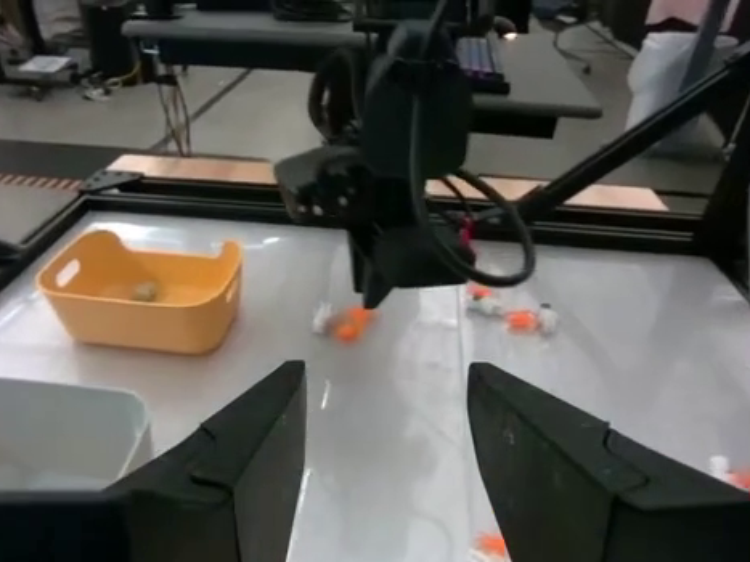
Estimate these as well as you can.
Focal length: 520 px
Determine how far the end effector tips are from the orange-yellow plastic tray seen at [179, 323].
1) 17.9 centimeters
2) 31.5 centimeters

2) 31.5 centimeters

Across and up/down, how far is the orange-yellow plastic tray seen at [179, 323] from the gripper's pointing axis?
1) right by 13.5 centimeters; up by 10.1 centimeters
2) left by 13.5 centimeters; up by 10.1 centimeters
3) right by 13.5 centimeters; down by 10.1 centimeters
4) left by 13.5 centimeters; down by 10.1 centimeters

4) left by 13.5 centimeters; down by 10.1 centimeters

